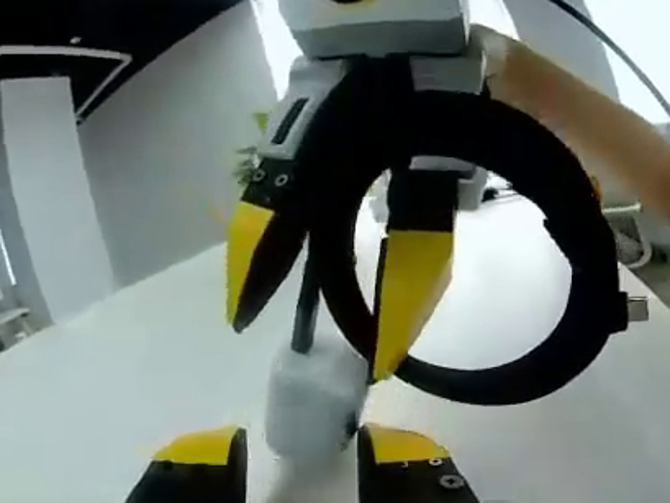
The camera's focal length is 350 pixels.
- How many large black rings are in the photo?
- There is one large black ring.
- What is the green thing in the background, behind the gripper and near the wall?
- It is a plant.
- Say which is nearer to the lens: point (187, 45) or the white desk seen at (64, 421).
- The white desk seen at (64, 421)
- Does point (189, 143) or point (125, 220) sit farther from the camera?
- Point (125, 220)
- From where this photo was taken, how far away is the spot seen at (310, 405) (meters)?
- 0.12 m
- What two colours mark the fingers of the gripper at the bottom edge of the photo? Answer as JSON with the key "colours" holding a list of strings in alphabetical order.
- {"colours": ["black", "yellow"]}
